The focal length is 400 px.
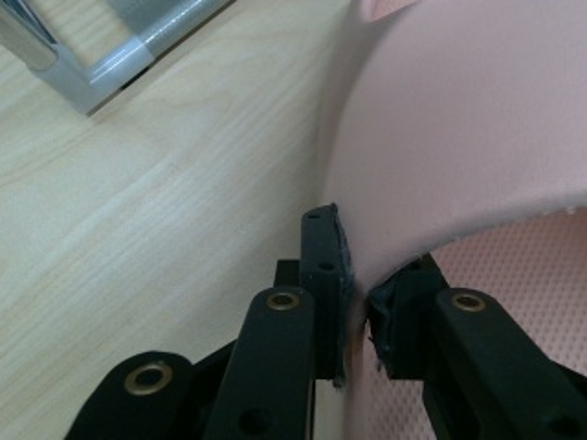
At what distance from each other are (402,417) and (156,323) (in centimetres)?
8.9

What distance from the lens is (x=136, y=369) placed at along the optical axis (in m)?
0.062

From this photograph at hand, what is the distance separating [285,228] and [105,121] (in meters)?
0.085

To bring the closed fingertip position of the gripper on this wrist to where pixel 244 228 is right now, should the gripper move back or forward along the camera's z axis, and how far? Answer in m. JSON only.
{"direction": "forward", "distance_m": 0.037}

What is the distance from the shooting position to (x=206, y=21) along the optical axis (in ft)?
0.546

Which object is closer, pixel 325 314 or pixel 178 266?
pixel 325 314

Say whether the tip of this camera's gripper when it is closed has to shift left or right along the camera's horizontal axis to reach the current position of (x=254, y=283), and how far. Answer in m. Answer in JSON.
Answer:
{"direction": "left", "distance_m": 0.031}

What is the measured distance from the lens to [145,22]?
16.4 centimetres

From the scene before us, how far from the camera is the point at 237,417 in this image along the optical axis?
0.050 metres

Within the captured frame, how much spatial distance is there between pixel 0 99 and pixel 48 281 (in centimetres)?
8.0

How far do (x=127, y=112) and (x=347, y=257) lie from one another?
12.0 cm

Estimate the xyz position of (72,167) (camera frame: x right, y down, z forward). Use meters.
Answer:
(-0.086, -0.021, 0.160)

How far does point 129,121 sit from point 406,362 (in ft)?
0.454

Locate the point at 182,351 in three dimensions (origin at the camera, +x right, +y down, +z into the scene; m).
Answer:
(-0.039, 0.046, 0.141)

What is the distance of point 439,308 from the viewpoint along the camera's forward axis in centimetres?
7.1

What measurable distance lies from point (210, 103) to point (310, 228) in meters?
0.092

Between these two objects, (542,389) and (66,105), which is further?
(66,105)

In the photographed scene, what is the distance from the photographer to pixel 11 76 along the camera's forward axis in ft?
0.560

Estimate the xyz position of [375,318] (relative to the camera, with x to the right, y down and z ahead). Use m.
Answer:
(0.017, 0.020, 0.082)

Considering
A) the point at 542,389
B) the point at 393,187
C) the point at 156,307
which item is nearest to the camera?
the point at 542,389

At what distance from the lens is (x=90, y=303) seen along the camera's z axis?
0.149m

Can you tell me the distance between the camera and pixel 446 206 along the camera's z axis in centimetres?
6.8

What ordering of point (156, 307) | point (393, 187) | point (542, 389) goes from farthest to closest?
point (156, 307), point (393, 187), point (542, 389)

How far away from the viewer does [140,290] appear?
0.147 meters

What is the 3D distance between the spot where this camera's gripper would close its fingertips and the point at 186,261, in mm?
67

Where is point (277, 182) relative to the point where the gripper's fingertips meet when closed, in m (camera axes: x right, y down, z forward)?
(-0.023, -0.021, 0.039)

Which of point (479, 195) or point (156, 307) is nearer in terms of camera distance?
point (479, 195)
